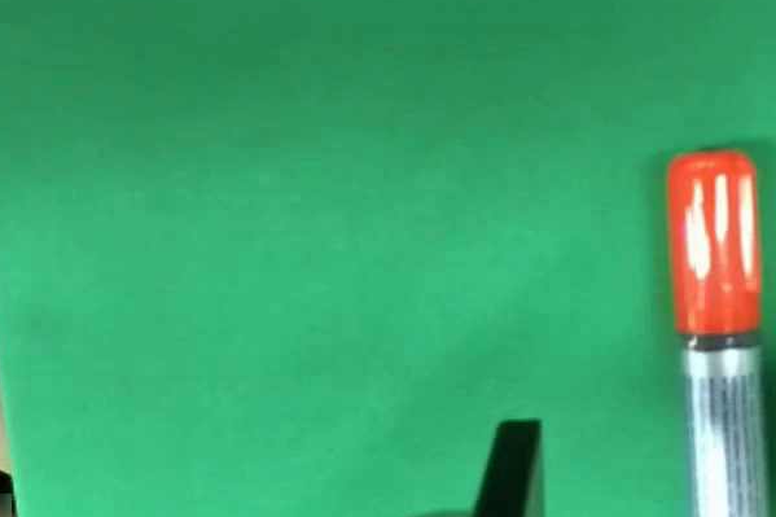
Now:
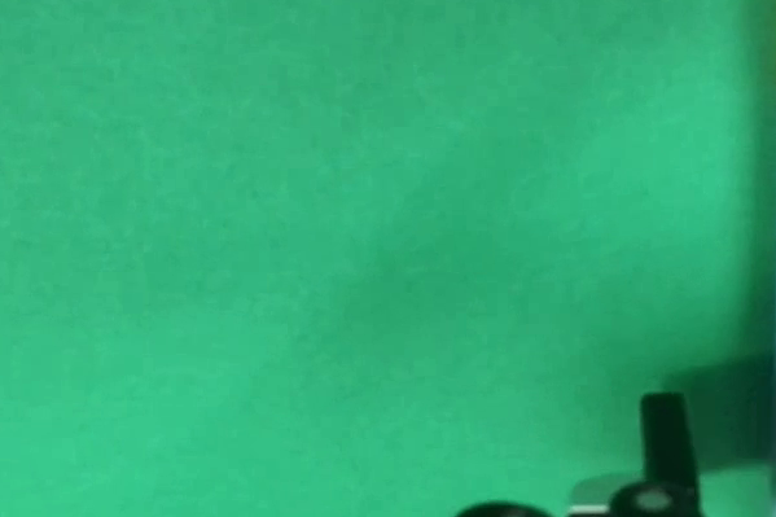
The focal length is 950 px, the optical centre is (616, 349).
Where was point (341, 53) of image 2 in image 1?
[375, 289]
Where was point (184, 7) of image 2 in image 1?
[274, 255]
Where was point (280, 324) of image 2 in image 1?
[324, 473]
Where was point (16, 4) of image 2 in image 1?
[167, 250]
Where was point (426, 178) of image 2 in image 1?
[430, 375]
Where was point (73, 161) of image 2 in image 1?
[194, 352]
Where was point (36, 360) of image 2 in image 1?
[156, 488]
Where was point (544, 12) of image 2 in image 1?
[514, 267]
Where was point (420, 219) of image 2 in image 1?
[425, 404]
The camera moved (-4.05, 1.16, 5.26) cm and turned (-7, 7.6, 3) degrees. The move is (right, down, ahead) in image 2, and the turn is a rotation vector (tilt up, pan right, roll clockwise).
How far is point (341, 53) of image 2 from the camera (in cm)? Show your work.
Same point in image 1: (375, 289)
Lens distortion: small
Without the rotation = (375, 289) rotated by (7, -7.6, -3) degrees = (224, 182)
Parallax in y = 182 - 53 = 129 px
Pixels from centre = 182 - 349 = -167 px
Depth = (focal length × move down - pixels from centre × move ahead) / parallax = (950 × 1.16 - (-167) × 5.26) / 129 = (1102 - (-878.42)) / 129 = 1980.42 / 129 = 15.4 cm
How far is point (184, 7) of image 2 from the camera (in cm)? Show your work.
Same point in image 1: (274, 255)
Lens distortion: small
Without the rotation = (274, 255) rotated by (7, -7.6, -3) degrees = (107, 149)
Parallax in y = 149 - 7 = 142 px
Pixels from centre = 149 - 349 = -200 px
Depth = (focal length × move down - pixels from centre × move ahead) / parallax = (950 × 1.16 - (-200) × 5.26) / 142 = (1102 - (-1052)) / 142 = 2154 / 142 = 15.2 cm
